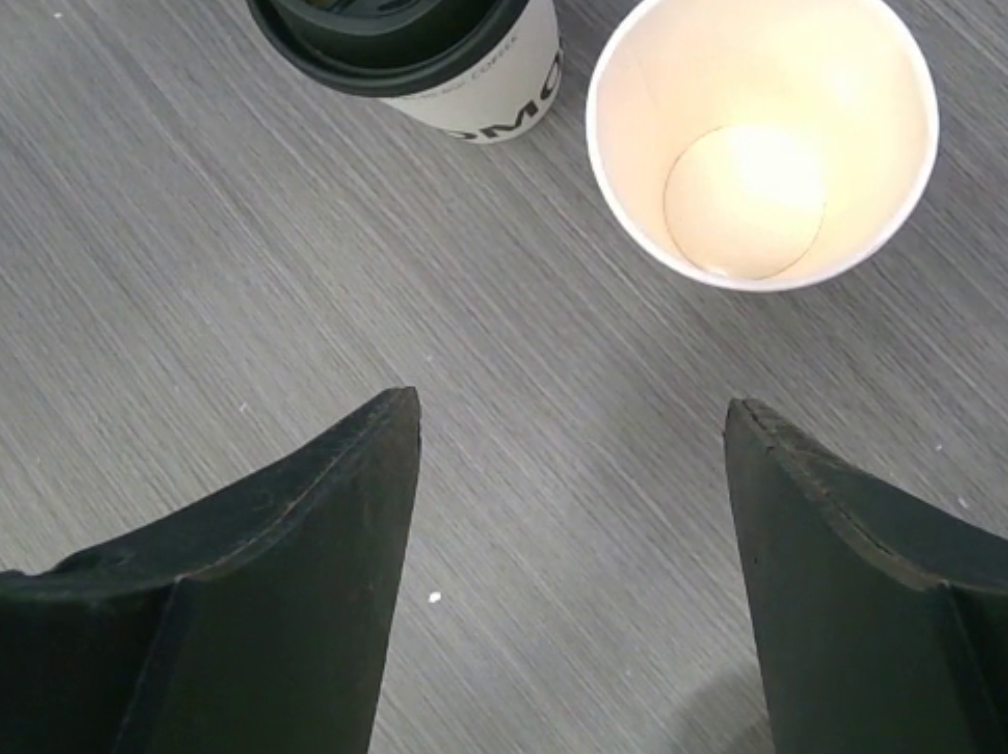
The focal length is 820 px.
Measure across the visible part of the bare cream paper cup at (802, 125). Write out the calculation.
True size ≈ 8.8 cm
Edges: (587, 125), (938, 125)
Size in pixels = 938 - 587 = 351 px
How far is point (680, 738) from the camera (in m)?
0.309
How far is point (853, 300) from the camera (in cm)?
30.8
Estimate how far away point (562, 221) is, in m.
0.328
